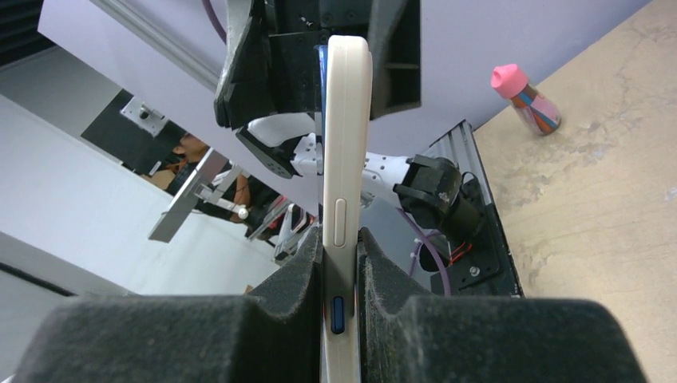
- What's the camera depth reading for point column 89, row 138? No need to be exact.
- 1.03 m
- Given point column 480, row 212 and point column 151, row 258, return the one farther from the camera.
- point column 151, row 258
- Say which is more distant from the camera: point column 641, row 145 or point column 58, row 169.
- point column 58, row 169
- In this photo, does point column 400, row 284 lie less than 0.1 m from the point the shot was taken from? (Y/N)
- Y
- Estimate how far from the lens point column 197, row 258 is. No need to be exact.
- 2.80 m
